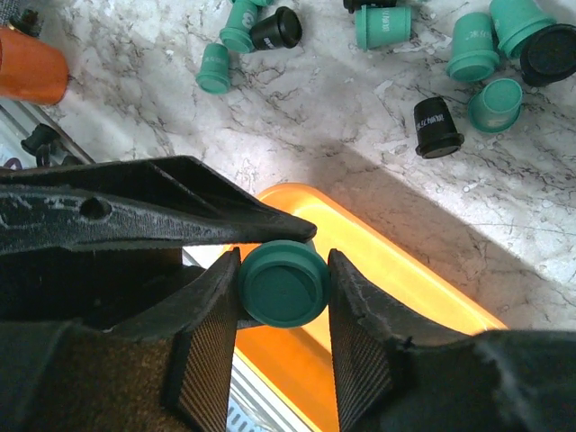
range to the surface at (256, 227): 5.3 in
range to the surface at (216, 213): 5.6 in
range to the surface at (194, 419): 3.1 in
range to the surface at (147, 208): 4.9 in
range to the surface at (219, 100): 15.2 in
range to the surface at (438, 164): 11.7 in
